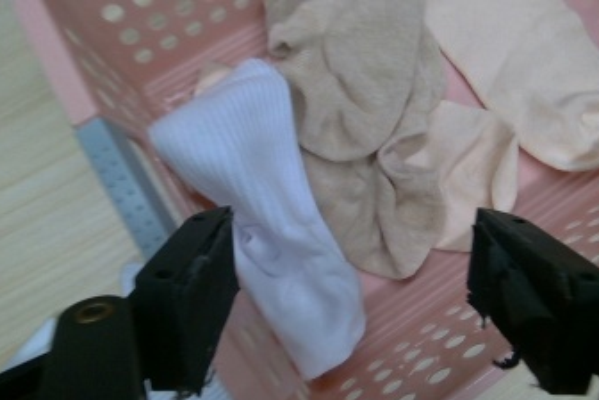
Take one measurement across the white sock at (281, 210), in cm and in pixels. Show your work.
Physical size ≈ 12.9 cm
Edge pixels: (205, 91), (361, 335)
Apparent size = √((361 - 205)² + (335 - 91)²) = 290 px
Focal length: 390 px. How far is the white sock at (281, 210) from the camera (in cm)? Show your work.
Distance from the camera = focal length · physical size / apparent size = 390 · 12.9 / 290 = 17.3 cm
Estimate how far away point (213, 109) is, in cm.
17.0
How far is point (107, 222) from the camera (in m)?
0.21
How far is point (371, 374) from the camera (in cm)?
17.3
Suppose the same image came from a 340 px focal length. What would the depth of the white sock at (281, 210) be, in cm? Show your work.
Distance from the camera = focal length · physical size / apparent size = 340 · 12.9 / 290 = 15.1 cm
